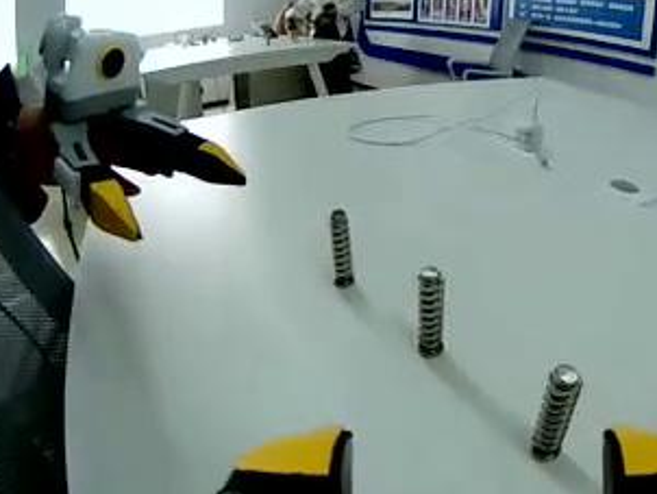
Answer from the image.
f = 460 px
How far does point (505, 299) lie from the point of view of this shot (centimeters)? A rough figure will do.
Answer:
31 cm
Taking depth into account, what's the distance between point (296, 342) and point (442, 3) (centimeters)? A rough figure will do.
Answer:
371 cm
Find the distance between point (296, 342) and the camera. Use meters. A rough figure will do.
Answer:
0.30 m
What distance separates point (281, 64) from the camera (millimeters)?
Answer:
2272 mm
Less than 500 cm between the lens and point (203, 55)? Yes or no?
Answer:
yes
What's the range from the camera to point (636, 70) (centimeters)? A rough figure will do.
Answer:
188 cm
